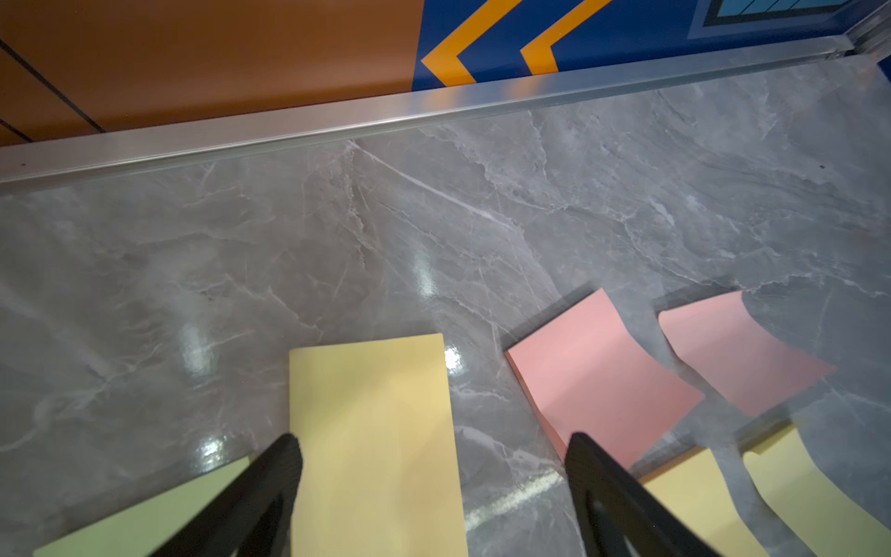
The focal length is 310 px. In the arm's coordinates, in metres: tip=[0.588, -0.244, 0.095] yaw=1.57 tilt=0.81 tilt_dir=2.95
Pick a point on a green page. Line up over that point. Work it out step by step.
Green page: pixel (128, 534)
Going straight down, the gripper lands at: (410, 425)
Gap right in the picture ≈ -0.112 m
Gap up in the picture ≈ -0.036 m
Picture right, in the arm's axes = (cos(yaw), sin(yaw)) = (cos(1.57), sin(1.57)) = (0.001, 1.000)
Picture up, in the arm's axes = (-sin(yaw), cos(yaw)) = (-1.000, 0.001)
Move = gap right * picture right + gap up * picture up = -0.112 * (0.001, 1.000) + (-0.036) * (-1.000, 0.001) = (0.036, -0.112) m
Target = tip + move = (0.588, -0.244) + (0.036, -0.112) = (0.624, -0.356) m
Length of the move = sqrt(0.036^2 + (-0.112)^2) = 0.118 m
Already lined up (within 0.02 m)? 0.118 >= 0.02, so no
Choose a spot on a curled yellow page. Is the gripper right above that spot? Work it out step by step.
Curled yellow page: pixel (378, 492)
Going straight down, the gripper lands at: (410, 425)
Gap right in the picture ≈ -0.014 m
Gap up in the picture ≈ -0.025 m
Picture right, in the arm's axes = (cos(yaw), sin(yaw)) = (cos(1.57), sin(1.57)) = (0.001, 1.000)
Picture up, in the arm's axes = (-sin(yaw), cos(yaw)) = (-1.000, 0.001)
Move = gap right * picture right + gap up * picture up = -0.014 * (0.001, 1.000) + (-0.025) * (-1.000, 0.001) = (0.025, -0.014) m
Target = tip + move = (0.588, -0.244) + (0.025, -0.014) = (0.613, -0.258) m
Length of the move = sqrt(0.025^2 + (-0.014)^2) = 0.029 m
Lined up (within 0.02 m)? 0.029 >= 0.02, so no
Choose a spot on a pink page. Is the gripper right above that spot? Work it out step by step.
Pink page: pixel (598, 387)
Going straight down, the gripper lands at: (410, 425)
Gap right in the picture ≈ 0.108 m
Gap up in the picture ≈ 0.016 m
Picture right, in the arm's axes = (cos(yaw), sin(yaw)) = (cos(1.57), sin(1.57)) = (0.001, 1.000)
Picture up, in the arm's axes = (-sin(yaw), cos(yaw)) = (-1.000, 0.001)
Move = gap right * picture right + gap up * picture up = 0.108 * (0.001, 1.000) + 0.016 * (-1.000, 0.001) = (-0.016, 0.108) m
Target = tip + move = (0.588, -0.244) + (-0.016, 0.108) = (0.572, -0.136) m
Length of the move = sqrt((-0.016)^2 + 0.108^2) = 0.109 m
Lined up (within 0.02 m)? 0.109 >= 0.02, so no
